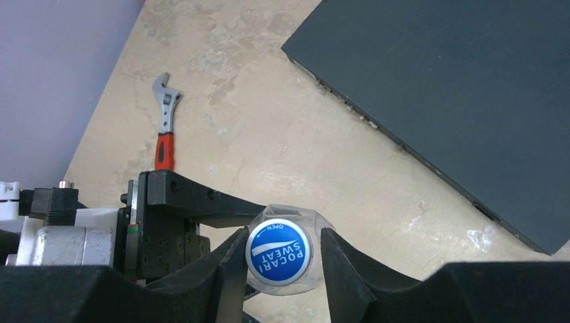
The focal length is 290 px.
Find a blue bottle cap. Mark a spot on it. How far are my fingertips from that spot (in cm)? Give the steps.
Where the fingertips would meet: pixel (285, 237), depth ≈ 14.6 cm
Blue bottle cap: pixel (277, 245), depth ≈ 12.5 cm
Ahead = object depth − fingertip depth = 12.5 − 14.6 = -2.1 cm
Right of the fingertips ≈ -0.3 cm
Down from the fingertips ≈ -0.1 cm
Distance = √(ahead² + right² + down²) = √((-2.1)² + (-0.3)² + (-0.1)²) = 2.1 cm
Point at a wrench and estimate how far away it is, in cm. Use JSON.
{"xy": [167, 95], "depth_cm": 56.3}
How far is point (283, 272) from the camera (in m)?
0.12
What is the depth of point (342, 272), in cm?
8.9
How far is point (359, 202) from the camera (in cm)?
43.0
